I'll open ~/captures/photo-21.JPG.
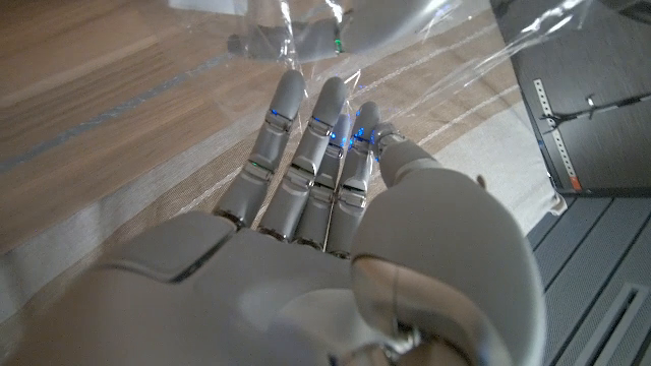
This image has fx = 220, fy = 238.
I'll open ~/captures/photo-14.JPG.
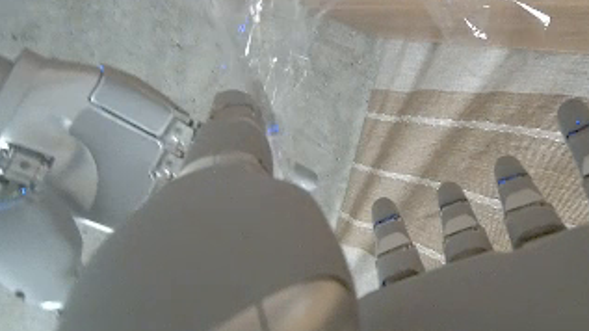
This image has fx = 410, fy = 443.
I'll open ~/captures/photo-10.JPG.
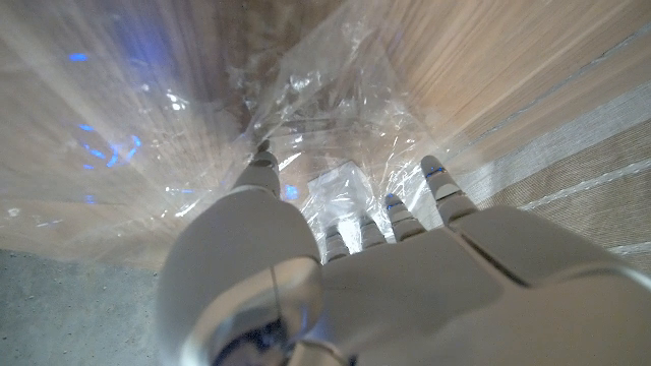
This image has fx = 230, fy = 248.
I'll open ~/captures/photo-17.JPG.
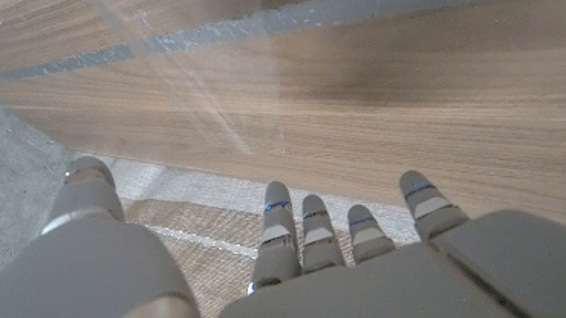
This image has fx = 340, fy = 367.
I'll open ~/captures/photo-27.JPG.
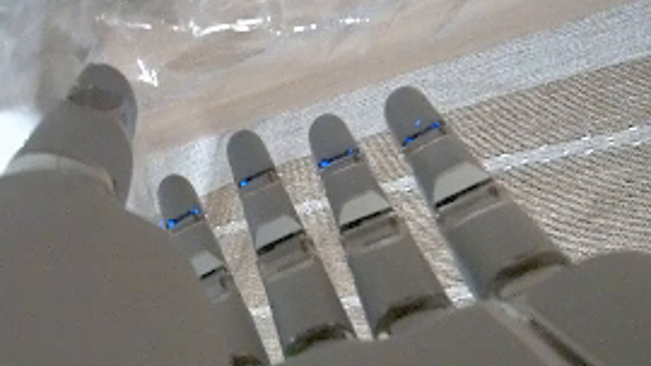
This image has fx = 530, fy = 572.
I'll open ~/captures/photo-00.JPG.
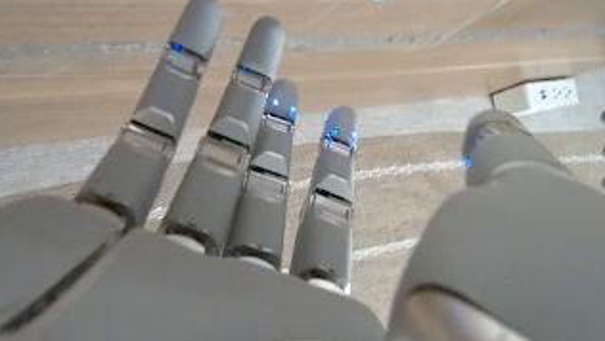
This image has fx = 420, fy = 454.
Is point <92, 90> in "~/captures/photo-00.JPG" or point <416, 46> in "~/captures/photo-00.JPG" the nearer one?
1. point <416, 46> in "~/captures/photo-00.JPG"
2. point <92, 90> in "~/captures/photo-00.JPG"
2.
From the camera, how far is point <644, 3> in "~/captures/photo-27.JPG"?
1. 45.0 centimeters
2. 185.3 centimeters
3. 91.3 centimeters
1.
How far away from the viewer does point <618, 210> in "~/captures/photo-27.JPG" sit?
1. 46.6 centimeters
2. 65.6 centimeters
1.
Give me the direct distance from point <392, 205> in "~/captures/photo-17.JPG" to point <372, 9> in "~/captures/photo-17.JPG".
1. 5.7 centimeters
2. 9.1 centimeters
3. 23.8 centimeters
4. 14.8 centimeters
3.
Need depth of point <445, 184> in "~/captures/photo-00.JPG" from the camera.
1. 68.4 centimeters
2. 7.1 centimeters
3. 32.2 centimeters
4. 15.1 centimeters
1.
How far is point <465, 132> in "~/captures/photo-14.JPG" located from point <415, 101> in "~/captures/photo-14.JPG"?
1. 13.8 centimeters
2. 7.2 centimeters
1.
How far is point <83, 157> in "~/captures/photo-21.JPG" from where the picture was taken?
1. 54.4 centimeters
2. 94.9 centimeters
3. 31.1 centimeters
3.
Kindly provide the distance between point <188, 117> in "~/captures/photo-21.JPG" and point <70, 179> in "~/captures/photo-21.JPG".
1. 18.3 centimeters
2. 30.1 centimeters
1.
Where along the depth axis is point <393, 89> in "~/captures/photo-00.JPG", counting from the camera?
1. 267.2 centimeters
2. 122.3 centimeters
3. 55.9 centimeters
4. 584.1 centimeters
3.
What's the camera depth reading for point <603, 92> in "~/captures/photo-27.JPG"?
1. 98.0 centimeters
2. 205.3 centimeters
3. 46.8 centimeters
3.
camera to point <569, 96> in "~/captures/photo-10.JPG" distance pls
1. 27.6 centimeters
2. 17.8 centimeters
2.
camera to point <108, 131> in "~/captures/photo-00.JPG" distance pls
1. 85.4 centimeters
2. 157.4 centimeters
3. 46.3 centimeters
3.
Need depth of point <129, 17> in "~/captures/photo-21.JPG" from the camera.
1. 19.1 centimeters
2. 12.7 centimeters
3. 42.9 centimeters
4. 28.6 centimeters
1.
